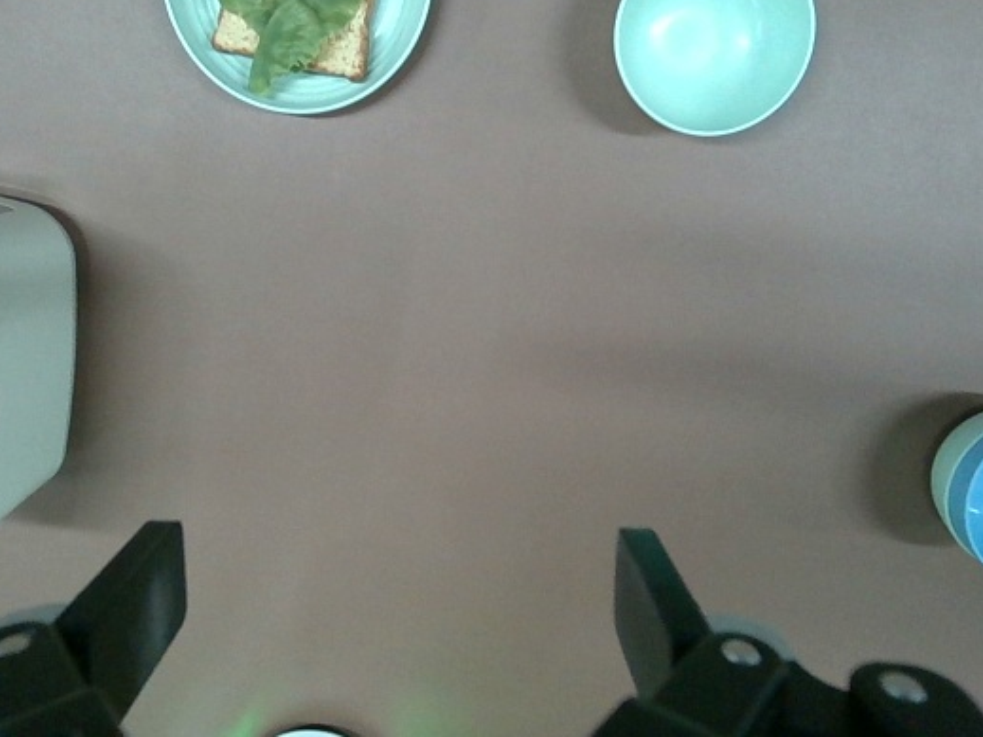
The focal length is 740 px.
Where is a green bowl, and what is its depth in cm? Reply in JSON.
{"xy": [716, 12], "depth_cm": 52.9}
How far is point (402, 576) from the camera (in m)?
0.65
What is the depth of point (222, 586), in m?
0.67
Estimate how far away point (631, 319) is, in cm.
59.4
